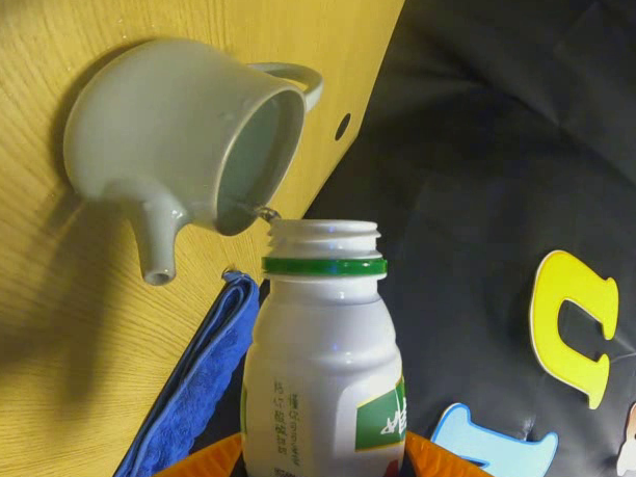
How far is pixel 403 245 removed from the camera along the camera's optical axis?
1.752 ft

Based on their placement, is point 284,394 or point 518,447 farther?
point 518,447

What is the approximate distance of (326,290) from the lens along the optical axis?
8.4cm

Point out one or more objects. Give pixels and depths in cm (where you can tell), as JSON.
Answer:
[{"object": "water bottle", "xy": [323, 399]}, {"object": "blue cloth", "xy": [195, 390]}, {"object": "open teapot", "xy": [174, 144], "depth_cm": 6.7}]

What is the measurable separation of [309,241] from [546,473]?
0.664m

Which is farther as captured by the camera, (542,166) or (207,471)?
(542,166)

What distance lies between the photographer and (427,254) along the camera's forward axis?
0.527 meters

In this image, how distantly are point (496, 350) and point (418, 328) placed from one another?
14.4 centimetres

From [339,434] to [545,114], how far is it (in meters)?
0.812

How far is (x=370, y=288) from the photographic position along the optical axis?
8.8 cm

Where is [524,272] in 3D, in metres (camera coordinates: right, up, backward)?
(0.377, -0.056, -0.520)

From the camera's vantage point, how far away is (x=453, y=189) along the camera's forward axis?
1.919 feet

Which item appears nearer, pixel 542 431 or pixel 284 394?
pixel 284 394

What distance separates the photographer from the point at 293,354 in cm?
7.9

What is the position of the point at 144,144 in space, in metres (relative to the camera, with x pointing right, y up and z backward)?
(-0.040, 0.026, -0.067)

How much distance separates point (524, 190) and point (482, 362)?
404 millimetres

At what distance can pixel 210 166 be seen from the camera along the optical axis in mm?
66

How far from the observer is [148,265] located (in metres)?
0.070
